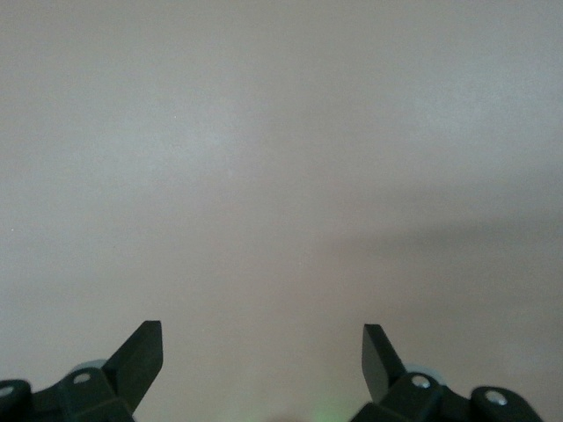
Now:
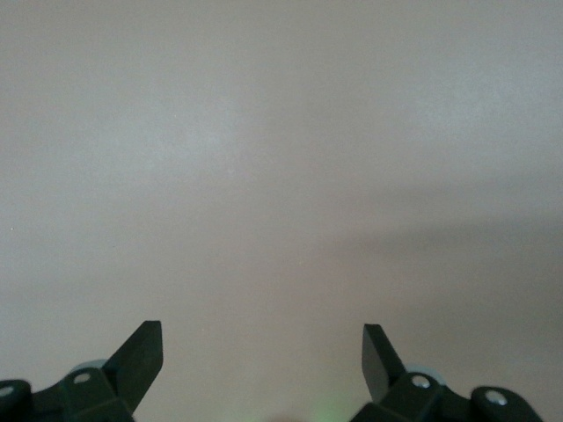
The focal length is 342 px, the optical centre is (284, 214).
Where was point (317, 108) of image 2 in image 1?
[316, 109]
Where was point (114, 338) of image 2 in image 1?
[114, 339]
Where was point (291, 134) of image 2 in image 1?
[291, 134]
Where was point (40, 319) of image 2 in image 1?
[40, 320]
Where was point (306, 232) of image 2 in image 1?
[306, 233]
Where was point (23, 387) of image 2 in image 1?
on the gripper
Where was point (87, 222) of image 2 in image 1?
[87, 223]
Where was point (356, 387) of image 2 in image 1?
[356, 387]
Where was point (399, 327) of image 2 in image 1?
[399, 327]
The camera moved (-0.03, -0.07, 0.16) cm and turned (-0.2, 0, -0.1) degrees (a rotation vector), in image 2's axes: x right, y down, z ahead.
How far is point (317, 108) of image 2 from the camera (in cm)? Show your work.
Match in image 1: (316, 109)
Lens distortion: small
Corrected for the turn = (316, 109) rotated by (0.2, 0, 0.1) degrees = (316, 108)
Parallax in x = 316 - 317 = -1 px, too small to triangulate
Depth ≈ 59.4 cm
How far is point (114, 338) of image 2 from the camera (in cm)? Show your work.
Match in image 1: (114, 339)
Lens distortion: small
Corrected for the turn = (114, 339) rotated by (0.2, 0, 0.1) degrees = (114, 337)
Parallax in y = 337 - 338 = -1 px, too small to triangulate
Depth ≈ 67.0 cm
